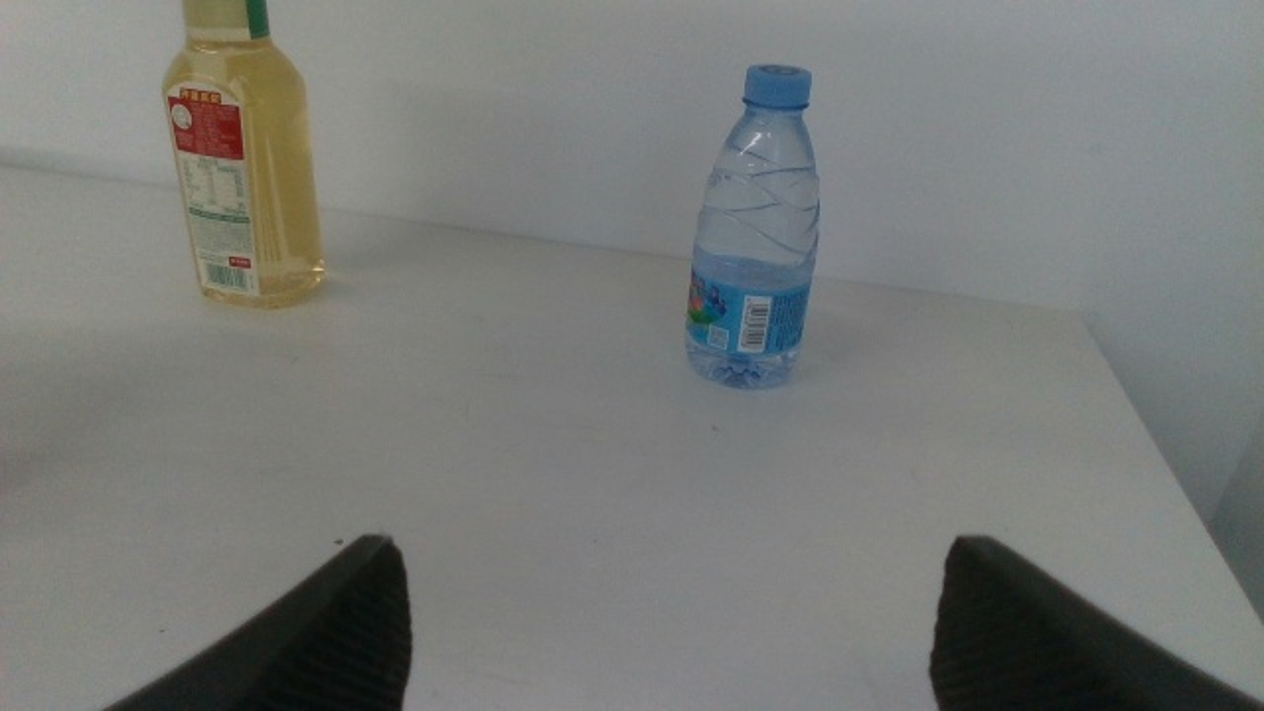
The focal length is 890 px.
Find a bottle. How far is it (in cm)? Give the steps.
Position in the image: (761, 204)
Edge pixels: (737, 385), (777, 66)
Span in the image = sqrt((777 - 737)**2 + (385 - 66)**2) = 321 px
Physical span ~ 16.7 cm
Distance = focal length * physical span / span in the image = 890 * 16.7 / 321 = 46.3 cm
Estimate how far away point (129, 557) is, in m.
0.347
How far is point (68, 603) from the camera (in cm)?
32.5
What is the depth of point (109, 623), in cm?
31.8
